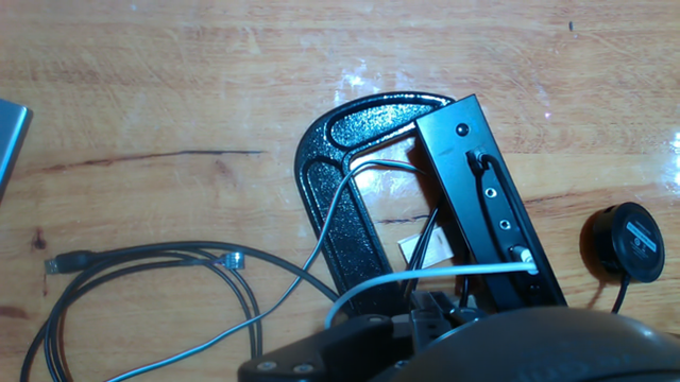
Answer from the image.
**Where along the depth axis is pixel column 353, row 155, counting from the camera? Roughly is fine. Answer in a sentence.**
Pixel column 353, row 155 sits about 38 cm away.

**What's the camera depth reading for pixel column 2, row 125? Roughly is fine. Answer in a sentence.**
That's 39 cm.

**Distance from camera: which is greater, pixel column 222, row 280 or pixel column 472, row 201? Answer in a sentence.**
Pixel column 222, row 280 is deeper.

